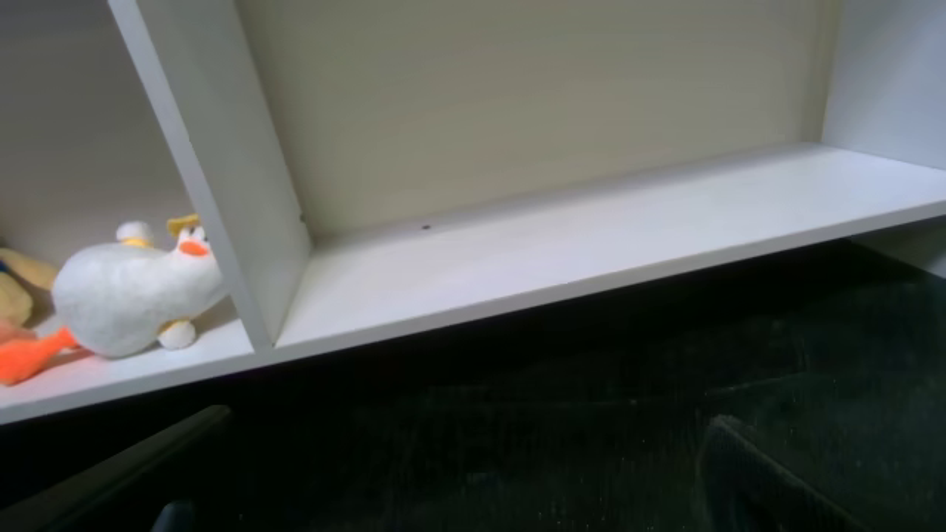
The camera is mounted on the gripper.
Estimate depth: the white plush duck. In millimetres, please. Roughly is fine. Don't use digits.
Three hundred six millimetres.
